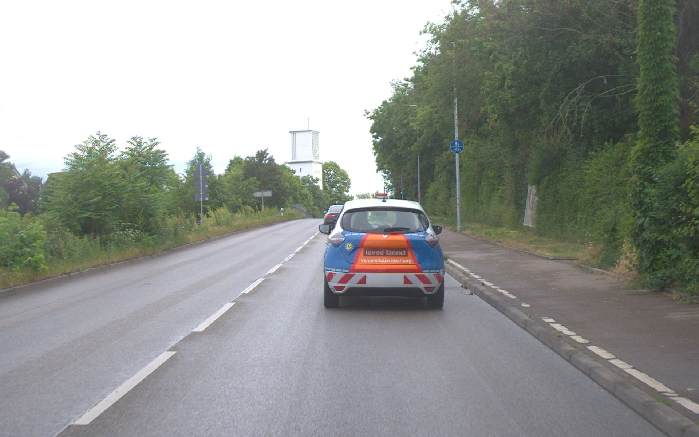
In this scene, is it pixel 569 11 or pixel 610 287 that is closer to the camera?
pixel 610 287

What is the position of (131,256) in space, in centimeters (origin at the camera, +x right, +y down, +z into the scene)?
(-531, 104, 3070)

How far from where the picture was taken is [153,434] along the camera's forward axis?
808 cm

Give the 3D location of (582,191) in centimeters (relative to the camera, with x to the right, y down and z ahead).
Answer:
(670, -65, 3546)

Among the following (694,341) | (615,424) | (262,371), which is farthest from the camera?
(694,341)

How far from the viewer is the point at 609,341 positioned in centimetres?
1274

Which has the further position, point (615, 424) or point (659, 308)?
point (659, 308)

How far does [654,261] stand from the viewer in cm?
1864

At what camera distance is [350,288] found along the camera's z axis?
16.6m

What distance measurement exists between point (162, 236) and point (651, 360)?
26532mm

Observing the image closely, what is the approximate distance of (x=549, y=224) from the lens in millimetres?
41656

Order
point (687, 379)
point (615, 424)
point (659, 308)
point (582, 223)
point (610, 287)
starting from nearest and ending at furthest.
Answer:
point (615, 424), point (687, 379), point (659, 308), point (610, 287), point (582, 223)

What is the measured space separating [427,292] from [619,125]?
61.2 feet

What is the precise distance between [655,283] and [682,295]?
20.1 inches

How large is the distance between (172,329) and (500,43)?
29772 millimetres

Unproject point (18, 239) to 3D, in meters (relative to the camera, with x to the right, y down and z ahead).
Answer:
(-5.88, 0.45, 22.29)

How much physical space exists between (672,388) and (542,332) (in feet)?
14.9

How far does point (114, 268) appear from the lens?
27.9m

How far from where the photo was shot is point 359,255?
16664 mm

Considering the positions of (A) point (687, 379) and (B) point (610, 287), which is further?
(B) point (610, 287)

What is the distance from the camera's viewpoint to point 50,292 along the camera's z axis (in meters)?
21.3

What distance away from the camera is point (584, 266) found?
983 inches

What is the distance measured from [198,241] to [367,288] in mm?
26607
